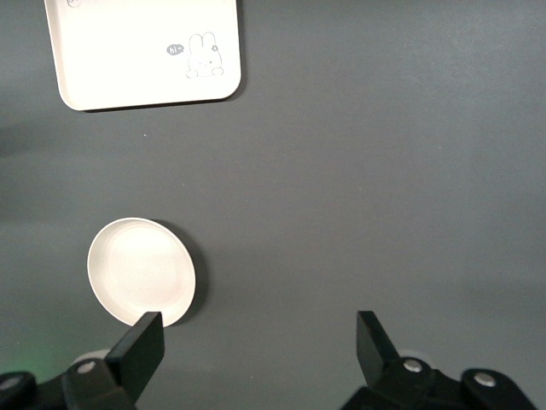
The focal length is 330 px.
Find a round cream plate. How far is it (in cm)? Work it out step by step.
Position in the image: (141, 272)
Opposite edges: (87, 269), (195, 274)
Apparent size = √((195 - 87)² + (274 - 269)²) = 108 px
Actual size ≈ 19.2 cm
Distance from the camera = focal length × actual size / apparent size = 330 × 19.2 / 108 = 58.7 cm
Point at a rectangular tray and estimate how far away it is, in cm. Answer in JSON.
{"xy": [144, 52], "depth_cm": 51.0}
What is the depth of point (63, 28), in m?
0.52
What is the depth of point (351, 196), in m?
0.50
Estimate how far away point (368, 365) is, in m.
0.13
